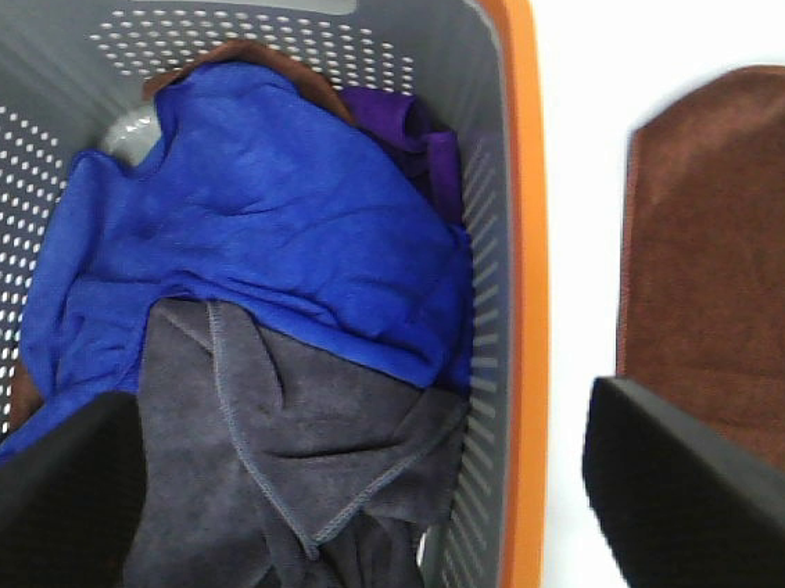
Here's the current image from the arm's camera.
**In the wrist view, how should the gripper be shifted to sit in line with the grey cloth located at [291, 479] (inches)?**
Translate 1.3 in to the left and 6.5 in down.

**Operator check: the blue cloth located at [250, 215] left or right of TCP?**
Pretty sure it's left.

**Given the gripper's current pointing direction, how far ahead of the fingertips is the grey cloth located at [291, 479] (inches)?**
About 7.6 in, forward only.

